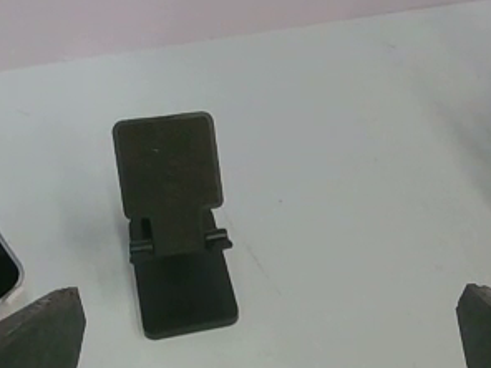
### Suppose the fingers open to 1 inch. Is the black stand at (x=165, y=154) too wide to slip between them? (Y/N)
Y

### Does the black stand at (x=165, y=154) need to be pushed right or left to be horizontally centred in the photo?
right

